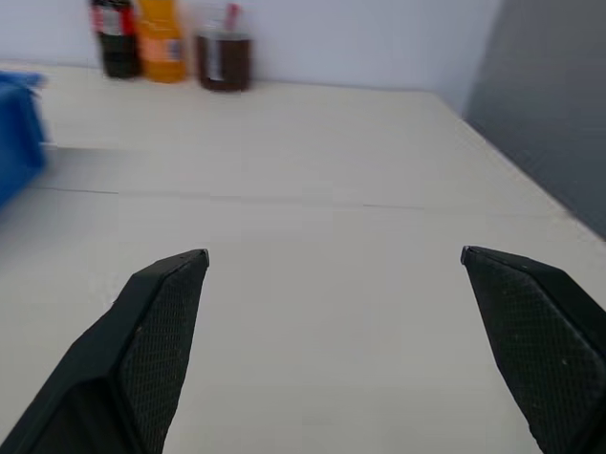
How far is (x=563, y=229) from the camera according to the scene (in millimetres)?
340

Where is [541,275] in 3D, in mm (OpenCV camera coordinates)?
(48, 10, 76)

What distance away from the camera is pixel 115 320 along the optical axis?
0.066 metres

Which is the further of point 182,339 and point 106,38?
point 106,38

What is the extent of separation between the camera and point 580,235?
33.5cm

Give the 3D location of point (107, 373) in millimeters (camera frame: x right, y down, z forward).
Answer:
(-30, 22, 56)

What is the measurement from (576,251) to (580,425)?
1.010 feet

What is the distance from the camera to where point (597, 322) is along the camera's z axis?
65 millimetres

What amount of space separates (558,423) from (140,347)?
0.245 ft

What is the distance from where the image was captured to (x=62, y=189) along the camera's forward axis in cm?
30.2

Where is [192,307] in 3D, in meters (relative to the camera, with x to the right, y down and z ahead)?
(-0.027, 0.019, 0.090)

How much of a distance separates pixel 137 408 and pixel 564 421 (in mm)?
74

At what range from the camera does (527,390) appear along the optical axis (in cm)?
7.6

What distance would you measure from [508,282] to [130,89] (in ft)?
1.913

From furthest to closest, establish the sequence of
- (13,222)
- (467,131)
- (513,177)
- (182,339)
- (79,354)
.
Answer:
(467,131), (513,177), (13,222), (182,339), (79,354)

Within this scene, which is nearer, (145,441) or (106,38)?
(145,441)

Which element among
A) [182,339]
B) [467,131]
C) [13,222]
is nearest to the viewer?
[182,339]

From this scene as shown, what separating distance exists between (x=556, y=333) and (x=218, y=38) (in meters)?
0.573

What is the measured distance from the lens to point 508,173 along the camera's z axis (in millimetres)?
437

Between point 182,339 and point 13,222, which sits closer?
point 182,339

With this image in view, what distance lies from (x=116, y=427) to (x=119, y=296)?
0.023 m

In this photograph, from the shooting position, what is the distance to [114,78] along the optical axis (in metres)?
0.568

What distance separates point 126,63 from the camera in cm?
55.7
